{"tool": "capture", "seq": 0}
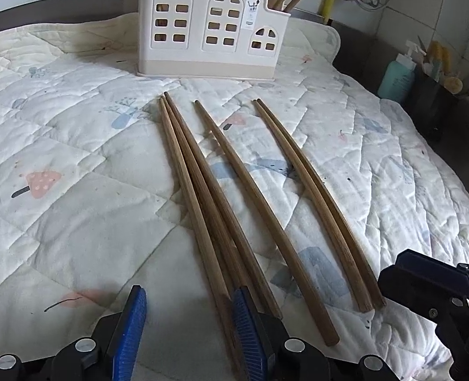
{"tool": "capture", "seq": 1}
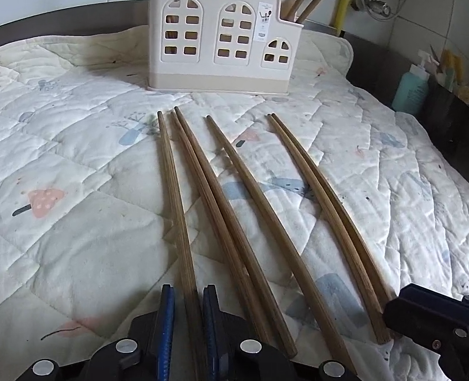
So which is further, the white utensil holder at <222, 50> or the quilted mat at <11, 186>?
the white utensil holder

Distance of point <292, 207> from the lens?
~0.185 m

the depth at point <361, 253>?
~0.163 m

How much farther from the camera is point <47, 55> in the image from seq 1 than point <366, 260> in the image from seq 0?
0.151 m

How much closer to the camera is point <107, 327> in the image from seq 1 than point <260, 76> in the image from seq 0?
0.262 m

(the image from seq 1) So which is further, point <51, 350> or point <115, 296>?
point <115, 296>

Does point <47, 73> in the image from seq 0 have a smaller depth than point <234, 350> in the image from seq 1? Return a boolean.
false

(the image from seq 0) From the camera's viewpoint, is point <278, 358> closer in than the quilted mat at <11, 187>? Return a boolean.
true

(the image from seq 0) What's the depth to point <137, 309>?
~0.098 m

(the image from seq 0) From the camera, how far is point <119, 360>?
~0.063 m

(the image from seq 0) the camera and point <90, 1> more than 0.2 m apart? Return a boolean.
true

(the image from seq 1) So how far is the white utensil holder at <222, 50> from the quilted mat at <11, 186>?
~0.265 m

